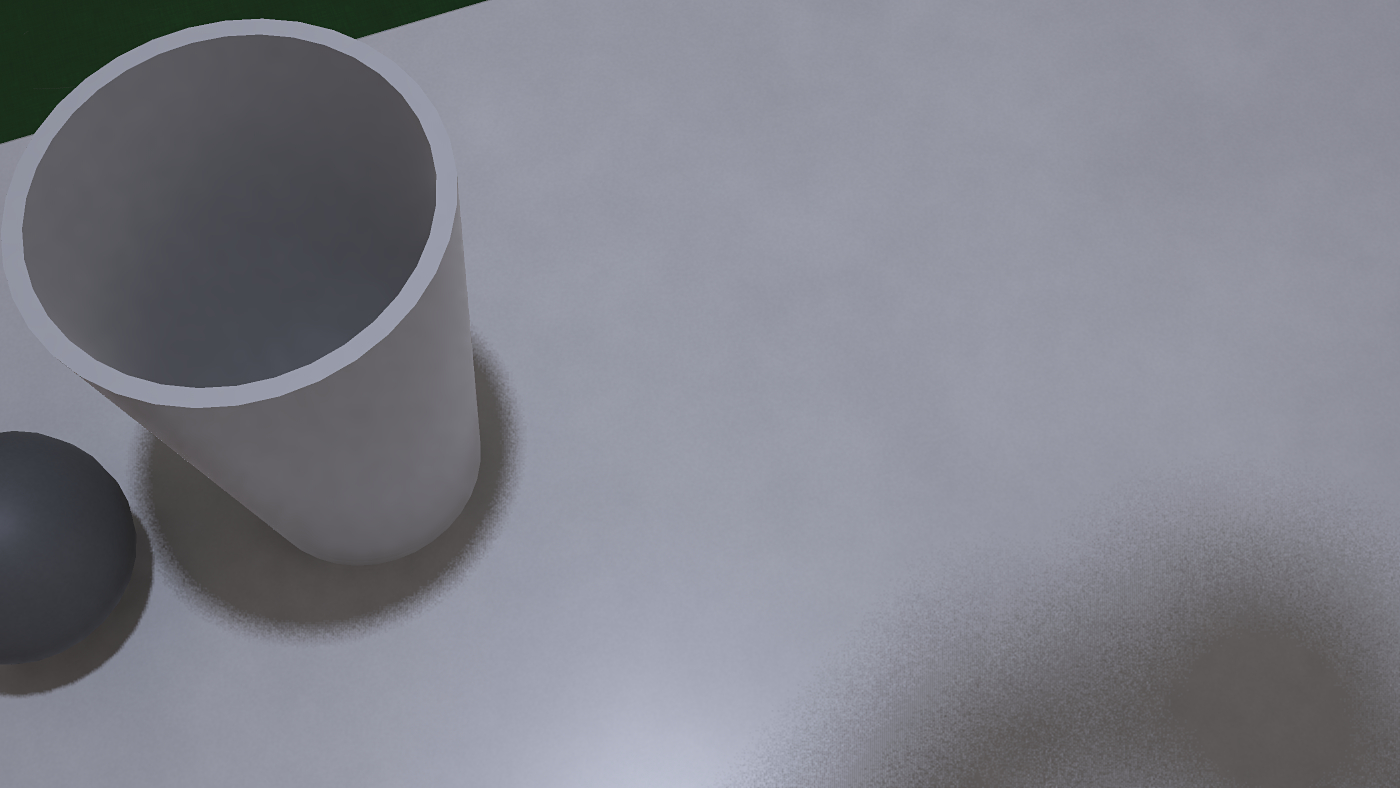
Based on this photo, what's the distance between point [705, 241] and point [413, 72]? Answer in centimeters. Round it. Tell me briefly.
Just about 8 cm.

Tell me the distance from the viewpoint to the cup at [263, 269]. Answer in centimeters. Round it. Tell me briefly.
Roughly 28 cm from the viewpoint.

How much distance separates the camera from point [705, 241]? Answer in centimeters. Round it. Answer in a sentence.
It's about 33 cm away.

Find the distance between point [388, 554] and the camera. Answer in centimeters. Round it. Tell me briefly.
Estimated at 29 cm.

What's the depth to point [413, 72]? Answer in centimeters. Round it. Tell me briefly.
About 35 cm from the camera.

distance camera point [972, 209]
Answer in centimeters. Round it. Answer in a sentence.
It's about 33 cm away.

Give an estimate of the distance between point [307, 436] and the cup at [263, 269]. Answer in centimeters. Round it. Tell me briefly.
7 cm

